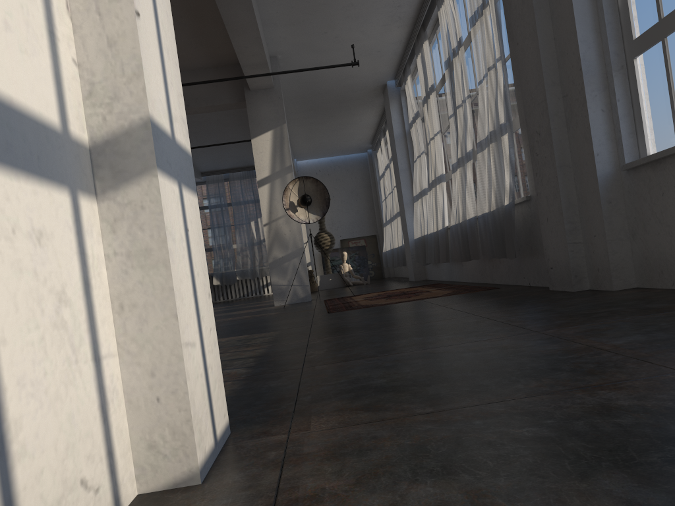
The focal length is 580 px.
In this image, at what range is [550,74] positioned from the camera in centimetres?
450

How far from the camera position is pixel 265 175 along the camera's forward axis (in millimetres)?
9326

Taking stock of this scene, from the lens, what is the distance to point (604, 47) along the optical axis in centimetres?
413

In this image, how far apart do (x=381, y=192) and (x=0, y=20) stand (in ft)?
52.3

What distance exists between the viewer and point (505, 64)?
218 inches

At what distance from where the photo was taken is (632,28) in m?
3.95

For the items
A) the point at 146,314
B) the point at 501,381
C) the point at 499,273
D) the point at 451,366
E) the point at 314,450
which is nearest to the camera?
the point at 146,314

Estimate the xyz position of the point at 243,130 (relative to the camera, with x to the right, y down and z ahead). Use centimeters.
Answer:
(-277, -315, 1361)

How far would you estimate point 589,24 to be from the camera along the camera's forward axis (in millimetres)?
4144

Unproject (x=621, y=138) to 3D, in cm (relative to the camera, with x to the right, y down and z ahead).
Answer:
(181, -89, 407)

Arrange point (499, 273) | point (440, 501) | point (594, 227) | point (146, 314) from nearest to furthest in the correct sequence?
1. point (440, 501)
2. point (146, 314)
3. point (594, 227)
4. point (499, 273)

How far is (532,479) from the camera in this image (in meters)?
1.03

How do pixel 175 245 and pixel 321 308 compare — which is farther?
pixel 321 308

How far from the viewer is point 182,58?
29.3 feet

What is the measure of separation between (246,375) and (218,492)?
1.48 meters

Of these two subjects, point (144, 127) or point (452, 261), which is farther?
point (452, 261)

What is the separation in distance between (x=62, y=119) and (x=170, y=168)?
29cm

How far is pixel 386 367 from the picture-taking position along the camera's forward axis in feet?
7.69

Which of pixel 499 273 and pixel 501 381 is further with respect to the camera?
pixel 499 273

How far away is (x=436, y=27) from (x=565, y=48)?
4.53 meters

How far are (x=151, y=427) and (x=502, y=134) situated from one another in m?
5.04

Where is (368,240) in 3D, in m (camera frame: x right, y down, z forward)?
(0.20, -0.78, 18.34)

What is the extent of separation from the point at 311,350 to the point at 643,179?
2.48m
